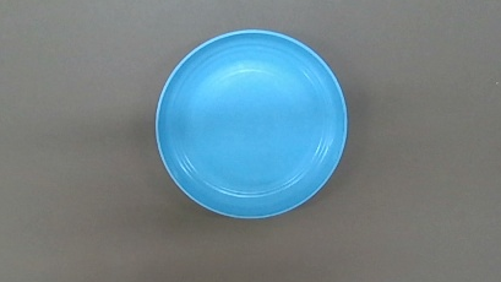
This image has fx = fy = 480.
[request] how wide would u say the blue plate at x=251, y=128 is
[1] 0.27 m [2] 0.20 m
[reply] 2
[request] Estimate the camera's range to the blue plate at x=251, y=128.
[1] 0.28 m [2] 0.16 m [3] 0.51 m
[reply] 3
